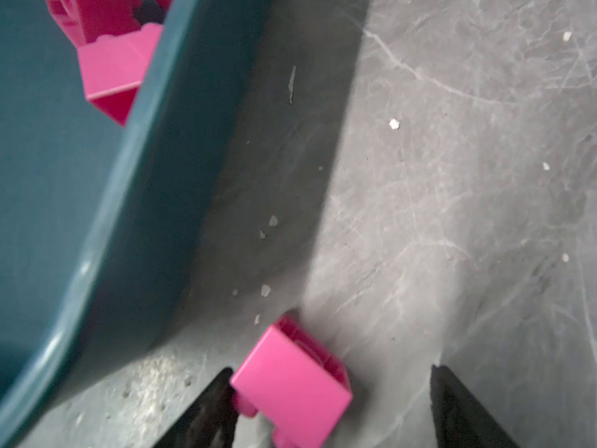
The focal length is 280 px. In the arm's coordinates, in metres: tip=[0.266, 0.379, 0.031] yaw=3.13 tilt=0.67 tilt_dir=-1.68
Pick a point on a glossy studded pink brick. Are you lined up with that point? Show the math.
Glossy studded pink brick: at (290, 380)
Spot straight below the gripper: (328, 380)
Gap right in the image ≈ -0.012 m
Gap up in the image ≈ 0.004 m
Image right, in the arm's axes = (cos(yaw), sin(yaw)) = (cos(3.13), sin(3.13)) = (-1.000, 0.012)
Image up, in the arm's axes = (-sin(yaw), cos(yaw)) = (-0.012, -1.000)
Move = gap right × image right + gap up × image up = -0.012 × (-1.000, 0.012) + 0.004 × (-0.012, -1.000) = (0.012, -0.004) m
Goal = tip + move = (0.266, 0.379) + (0.012, -0.004) = (0.278, 0.375) m
Length of the move = √(0.012² + (-0.004)²) = 0.013 m
Lined up (within 0.02 m)? 0.013 < 0.02, so yes
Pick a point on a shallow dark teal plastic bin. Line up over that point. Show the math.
Shallow dark teal plastic bin: at (59, 205)
Spot straight below the gripper: (328, 380)
Gap right in the image ≈ -0.112 m
Gap up in the image ≈ 0.061 m
Image right, in the arm's axes = (cos(yaw), sin(yaw)) = (cos(3.13), sin(3.13)) = (-1.000, 0.012)
Image up, in the arm's axes = (-sin(yaw), cos(yaw)) = (-0.012, -1.000)
Move = gap right × image right + gap up × image up = -0.112 × (-1.000, 0.012) + 0.061 × (-0.012, -1.000) = (0.111, -0.062) m
Goal = tip + move = (0.266, 0.379) + (0.111, -0.062) = (0.377, 0.317) m
Length of the move = √(0.111² + (-0.062)²) = 0.127 m
Lined up already (within 0.02 m)? 0.127 ≥ 0.02, so no
